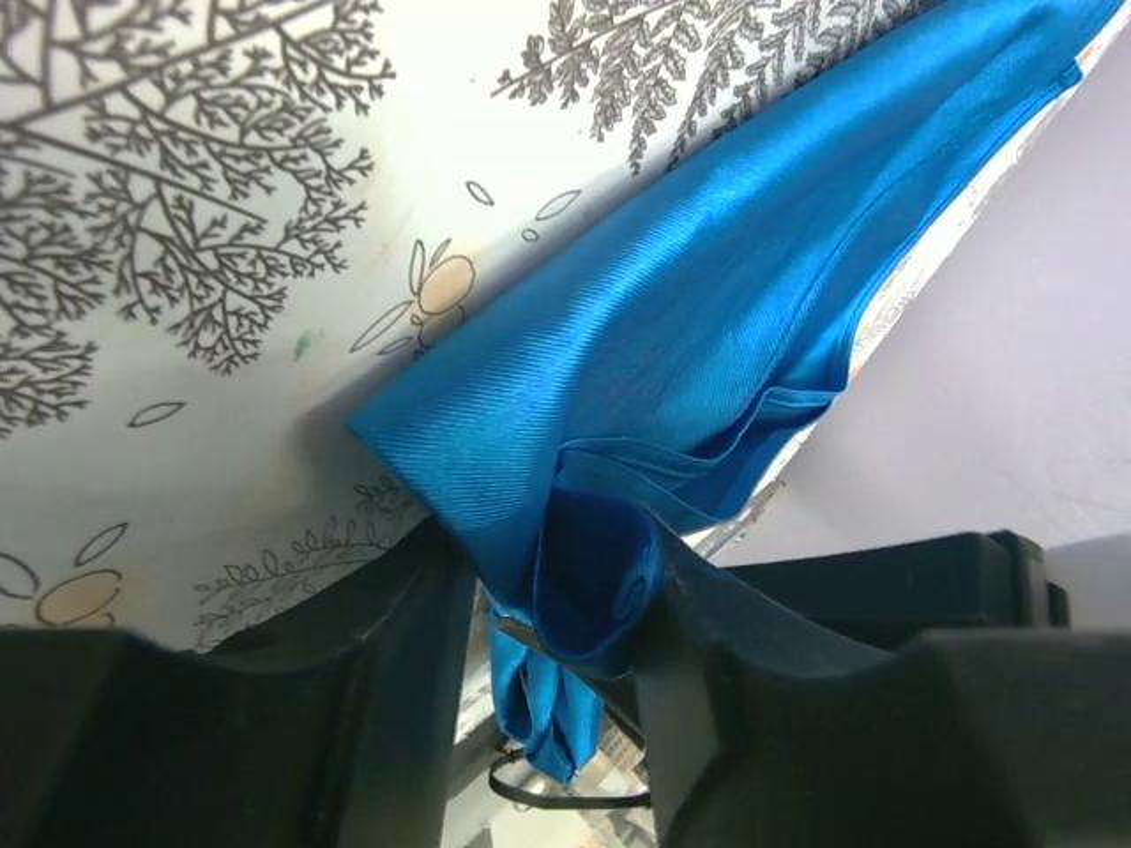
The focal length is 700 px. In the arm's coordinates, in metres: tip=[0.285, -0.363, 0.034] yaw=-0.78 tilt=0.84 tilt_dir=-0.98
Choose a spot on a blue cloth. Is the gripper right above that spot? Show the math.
Blue cloth: pixel (642, 375)
Spot straight below the gripper: (498, 474)
Gap right in the image ~ 0.039 m
Gap up in the image ~ 0.006 m
Image right, in the arm's axes = (cos(yaw), sin(yaw)) = (cos(-0.78), sin(-0.78)) = (0.711, -0.703)
Image up, in the arm's axes = (-sin(yaw), cos(yaw)) = (0.703, 0.711)
Move = gap right * image right + gap up * image up = 0.039 * (0.711, -0.703) + 0.006 * (0.703, 0.711) = (0.032, -0.023) m
New position = tip + move = (0.285, -0.363) + (0.032, -0.023) = (0.317, -0.386) m
Distance to move = sqrt(0.032**2 + (-0.023)**2) = 0.039 m
Lined up (within 0.02 m)? 0.039 >= 0.02, so no
